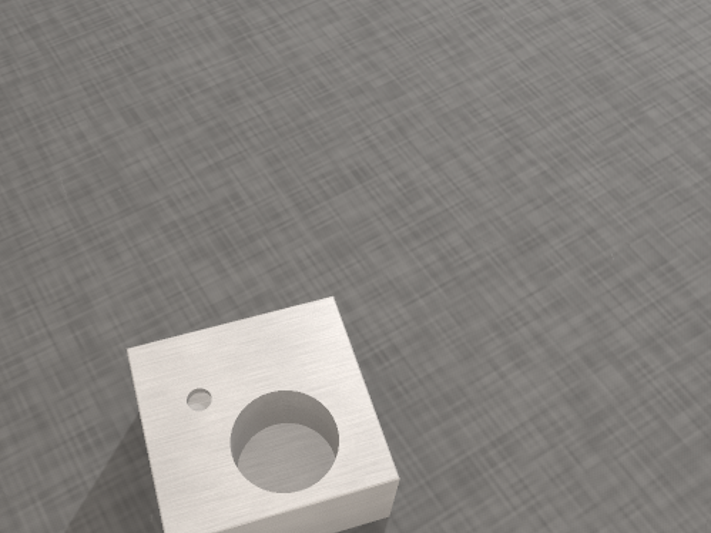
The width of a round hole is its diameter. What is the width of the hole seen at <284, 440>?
About 1.4 in
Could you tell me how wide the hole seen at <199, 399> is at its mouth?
About 0.3 in
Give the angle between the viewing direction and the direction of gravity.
About 34°
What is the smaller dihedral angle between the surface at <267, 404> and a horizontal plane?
About 90°
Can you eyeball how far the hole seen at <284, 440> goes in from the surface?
About 1.1 in
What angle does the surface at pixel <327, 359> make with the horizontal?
About 0°
